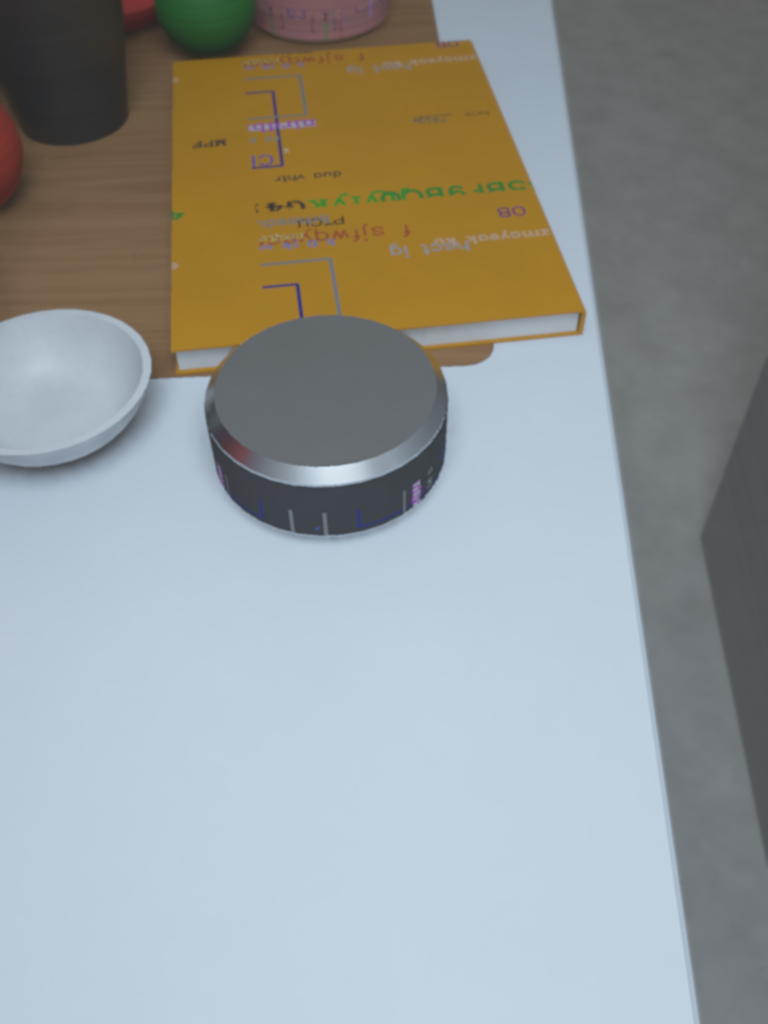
Of the pair the bowl at (67, 384) and the book at (355, 202), the one farther out is the book.
The camera is separated from point (267, 581) by 33.0 centimetres.
The range from the camera to the can at (327, 425) is 32.8 centimetres.
Out of point (233, 193) and point (263, 48), closest to the camera is point (233, 193).
Looking at point (406, 349) and point (270, 158), the camera sits closer to point (406, 349).
Depth-wise, of point (208, 809) and point (269, 425), the nearer is point (208, 809).
distance from the bowl at (67, 384) to the book at (355, 202) is roughly 15.8 centimetres
